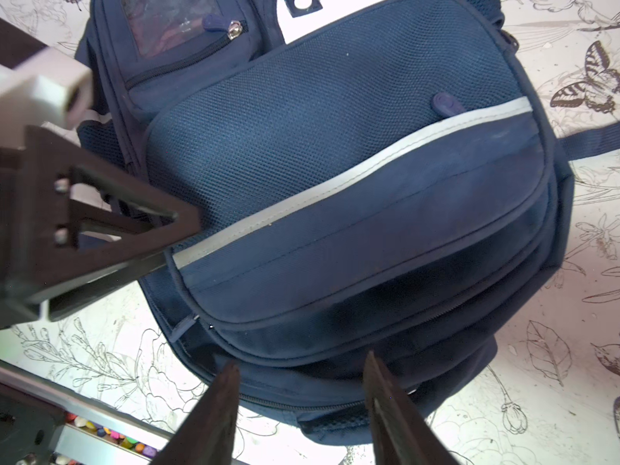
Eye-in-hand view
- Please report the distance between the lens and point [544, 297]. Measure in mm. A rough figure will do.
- I'd estimate 237 millimeters.
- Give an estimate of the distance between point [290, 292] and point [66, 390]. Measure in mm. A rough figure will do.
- Close to 250 millimeters.
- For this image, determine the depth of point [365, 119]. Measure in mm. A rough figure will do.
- Roughly 169 millimeters.
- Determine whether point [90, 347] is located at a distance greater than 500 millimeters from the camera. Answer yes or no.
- no
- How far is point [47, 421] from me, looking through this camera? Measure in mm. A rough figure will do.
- Maybe 222 millimeters.
